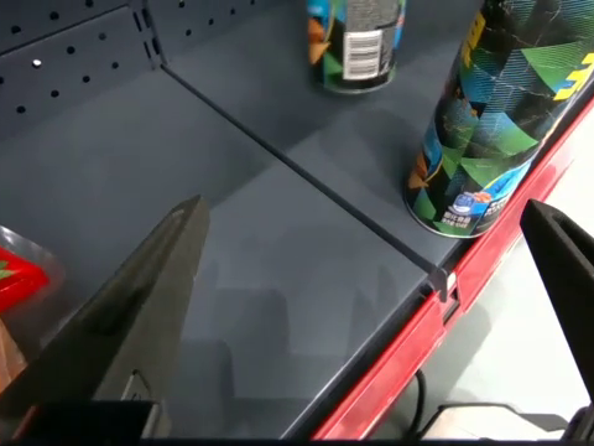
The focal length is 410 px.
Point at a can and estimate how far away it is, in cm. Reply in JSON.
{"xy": [355, 26], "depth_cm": 28.3}
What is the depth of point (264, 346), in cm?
22.5
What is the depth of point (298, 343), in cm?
22.7
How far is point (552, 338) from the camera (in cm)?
116.4
